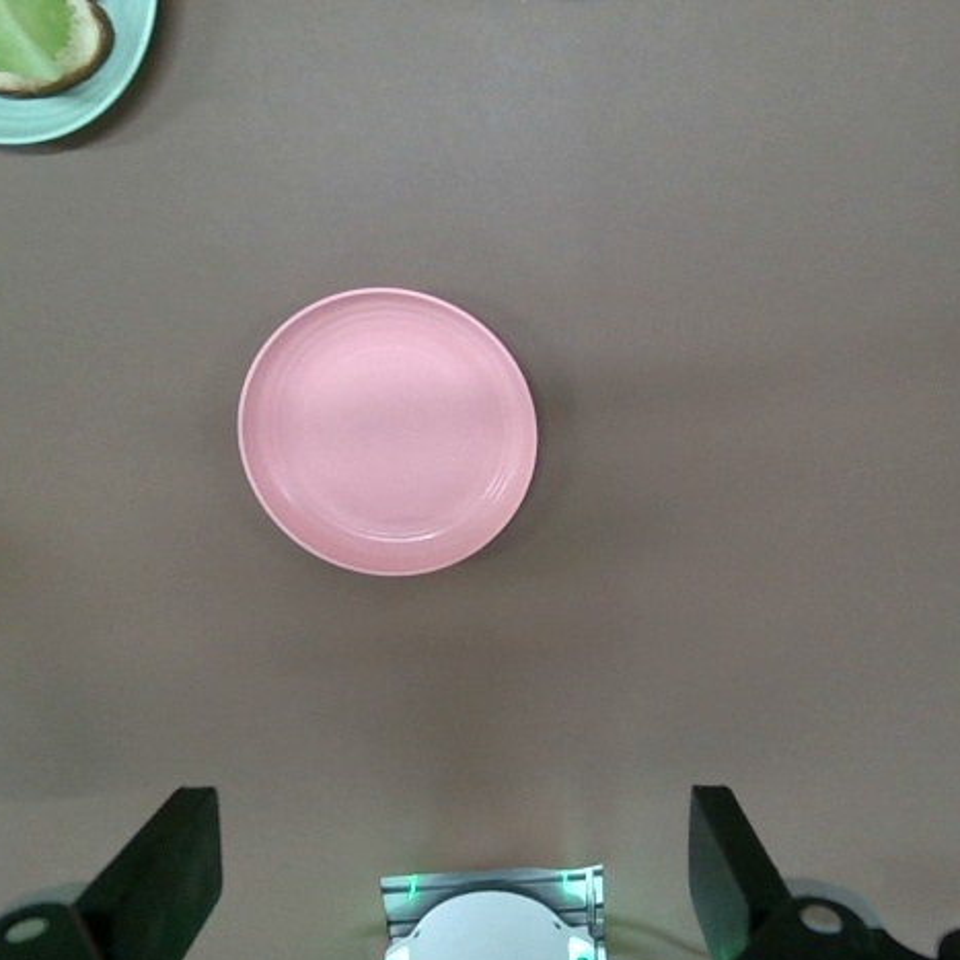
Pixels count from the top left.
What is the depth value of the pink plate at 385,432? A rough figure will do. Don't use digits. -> Fifty-five centimetres.
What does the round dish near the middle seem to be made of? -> It looks like smooth plastic or glazed ceramic.
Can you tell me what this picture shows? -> A view down onto a plain grey-brown surface with an empty pink plate, part of a teal plate holding a green item with a brown edge, and dark gripper fingers at the bottom.
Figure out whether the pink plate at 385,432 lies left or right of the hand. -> Left.
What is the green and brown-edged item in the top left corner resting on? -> A light teal plate
